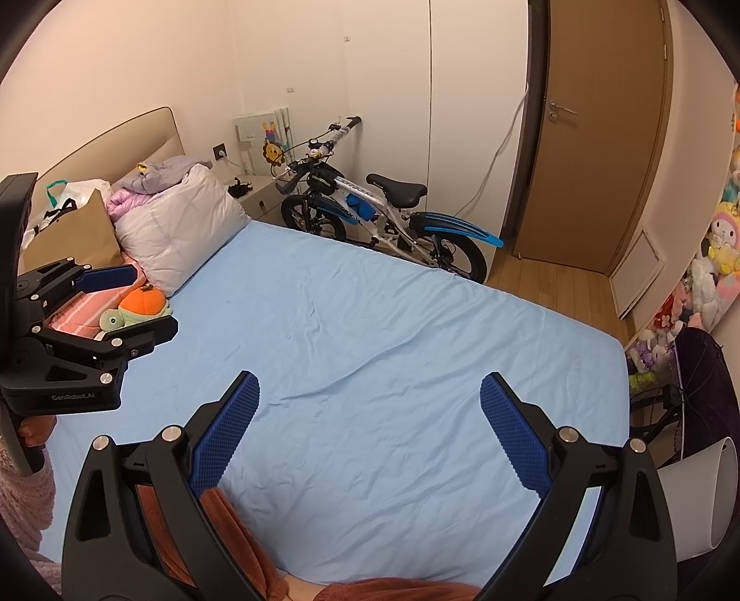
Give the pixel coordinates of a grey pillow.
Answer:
(181, 231)

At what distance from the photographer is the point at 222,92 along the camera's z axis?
46.04 inches

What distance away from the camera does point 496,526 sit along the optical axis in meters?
0.339

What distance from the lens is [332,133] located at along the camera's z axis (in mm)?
1068

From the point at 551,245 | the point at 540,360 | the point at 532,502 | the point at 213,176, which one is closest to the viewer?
the point at 532,502

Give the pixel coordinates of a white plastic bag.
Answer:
(79, 192)

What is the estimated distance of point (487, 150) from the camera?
1.009 meters

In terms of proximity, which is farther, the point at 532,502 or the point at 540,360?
the point at 540,360

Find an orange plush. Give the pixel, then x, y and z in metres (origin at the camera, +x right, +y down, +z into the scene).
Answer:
(139, 305), at (-0.688, 0.025, 0.646)

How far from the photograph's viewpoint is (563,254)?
1.493 m

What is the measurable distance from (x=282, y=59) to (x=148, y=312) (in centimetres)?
136.3

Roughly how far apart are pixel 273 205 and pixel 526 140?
1.473 meters

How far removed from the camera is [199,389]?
55.6 cm

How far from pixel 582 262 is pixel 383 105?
5.064 ft

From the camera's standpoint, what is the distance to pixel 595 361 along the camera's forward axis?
551 millimetres

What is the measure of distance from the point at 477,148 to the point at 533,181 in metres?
0.479

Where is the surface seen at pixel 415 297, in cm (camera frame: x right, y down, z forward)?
(12.0, -0.1, 73.9)

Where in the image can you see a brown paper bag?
(74, 231)

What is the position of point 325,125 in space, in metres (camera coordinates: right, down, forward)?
(-0.225, -0.883, 1.260)

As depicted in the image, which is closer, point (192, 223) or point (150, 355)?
point (150, 355)

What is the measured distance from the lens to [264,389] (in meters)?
0.565

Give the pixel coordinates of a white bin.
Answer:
[699, 499]
